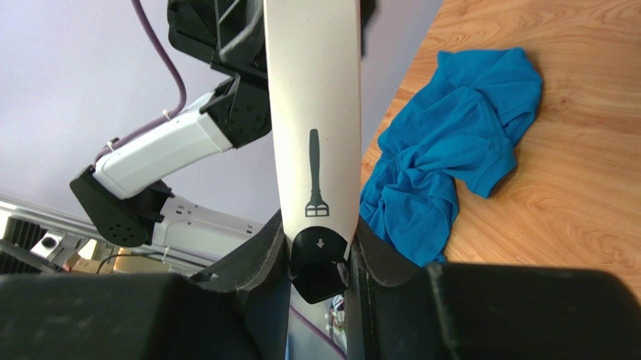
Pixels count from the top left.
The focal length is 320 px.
Report the depth value at the spot at pixel (364, 136).
A) 413 millimeters B) 786 millimeters C) 1494 millimeters
-> B
What distance separates the spot at pixel (263, 210) from the camera?
A) 425 millimeters B) 844 millimeters
-> B
How much distance lies between the spot at pixel (383, 92) and the box at (312, 113), point to point?
A) 379 millimeters B) 206 millimeters C) 697 millimeters
-> C
Estimate the distance from the camera to the box at (312, 113).
A) 205 millimeters B) 100 millimeters
-> B
Next, the distance between the spot at pixel (72, 33) and the spot at pixel (364, 136).
A) 1061 millimeters B) 2891 millimeters C) 643 millimeters D) 1751 millimeters
-> C
